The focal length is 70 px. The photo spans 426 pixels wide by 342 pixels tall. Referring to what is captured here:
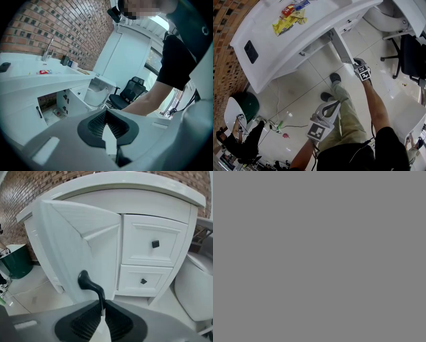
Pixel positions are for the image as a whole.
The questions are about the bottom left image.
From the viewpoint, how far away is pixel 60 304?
551 millimetres

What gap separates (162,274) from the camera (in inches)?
13.43

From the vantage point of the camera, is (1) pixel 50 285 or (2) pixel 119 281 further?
(1) pixel 50 285

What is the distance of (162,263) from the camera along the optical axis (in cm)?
31.3

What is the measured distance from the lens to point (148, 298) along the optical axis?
56.6cm

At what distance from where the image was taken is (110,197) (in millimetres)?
225

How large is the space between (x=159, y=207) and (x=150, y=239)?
0.13 meters

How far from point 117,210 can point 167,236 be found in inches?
8.96

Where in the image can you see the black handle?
(89,284)

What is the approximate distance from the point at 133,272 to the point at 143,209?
0.29 meters

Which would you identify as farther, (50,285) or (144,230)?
(50,285)

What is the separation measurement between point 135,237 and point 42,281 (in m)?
1.24

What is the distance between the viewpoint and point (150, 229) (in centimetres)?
25.9

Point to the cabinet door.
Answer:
[72,241]

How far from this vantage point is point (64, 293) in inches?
25.63

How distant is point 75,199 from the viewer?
0.24 m

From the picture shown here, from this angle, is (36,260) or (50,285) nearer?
(50,285)

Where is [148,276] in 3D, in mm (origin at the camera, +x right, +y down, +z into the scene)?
(234, 104, 361)

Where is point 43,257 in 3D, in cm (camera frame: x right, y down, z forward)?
(-46.2, 0.0, 43.3)
